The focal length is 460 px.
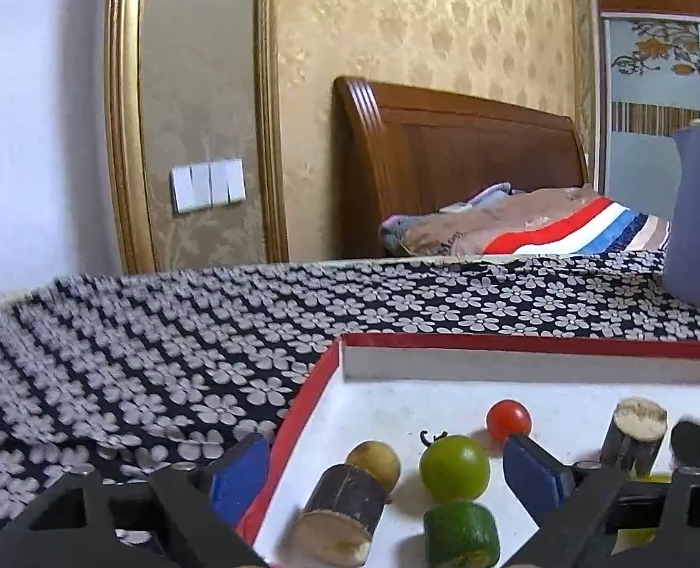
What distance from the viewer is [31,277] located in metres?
0.797

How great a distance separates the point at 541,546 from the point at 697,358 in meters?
0.324

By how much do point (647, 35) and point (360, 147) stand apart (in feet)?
10.131

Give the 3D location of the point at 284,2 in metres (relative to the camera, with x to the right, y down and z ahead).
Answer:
(-0.183, -0.738, 1.052)

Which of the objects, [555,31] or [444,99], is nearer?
[444,99]

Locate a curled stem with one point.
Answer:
(424, 440)

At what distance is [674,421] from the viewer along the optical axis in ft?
0.813

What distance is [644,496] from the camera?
0.243 feet

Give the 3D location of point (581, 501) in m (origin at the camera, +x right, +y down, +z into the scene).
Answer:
(0.043, 0.040, 0.072)

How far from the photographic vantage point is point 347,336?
321 mm

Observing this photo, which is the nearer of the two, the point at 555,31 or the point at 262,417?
the point at 262,417

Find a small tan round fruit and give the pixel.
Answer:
(373, 460)

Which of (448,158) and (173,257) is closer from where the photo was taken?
(173,257)

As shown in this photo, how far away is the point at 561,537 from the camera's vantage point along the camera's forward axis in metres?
0.062

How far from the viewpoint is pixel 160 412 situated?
304 mm

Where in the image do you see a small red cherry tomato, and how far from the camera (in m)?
[509,419], 0.246 m

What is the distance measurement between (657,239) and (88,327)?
191.8 centimetres

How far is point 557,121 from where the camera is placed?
2.228 m

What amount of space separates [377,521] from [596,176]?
3379 mm

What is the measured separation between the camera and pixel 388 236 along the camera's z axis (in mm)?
1199

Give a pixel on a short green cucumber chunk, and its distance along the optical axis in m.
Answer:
[462,534], 0.164 m
